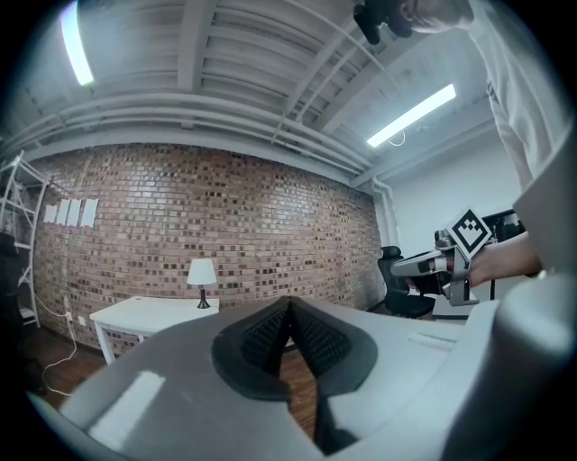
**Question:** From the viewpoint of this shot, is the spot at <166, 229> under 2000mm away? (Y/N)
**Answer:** Y

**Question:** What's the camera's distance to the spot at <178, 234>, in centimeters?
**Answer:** 106.1cm

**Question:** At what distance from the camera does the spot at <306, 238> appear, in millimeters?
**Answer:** 1713mm

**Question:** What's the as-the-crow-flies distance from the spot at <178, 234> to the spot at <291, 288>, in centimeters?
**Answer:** 129.9cm

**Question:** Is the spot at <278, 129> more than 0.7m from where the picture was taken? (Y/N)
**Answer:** Y

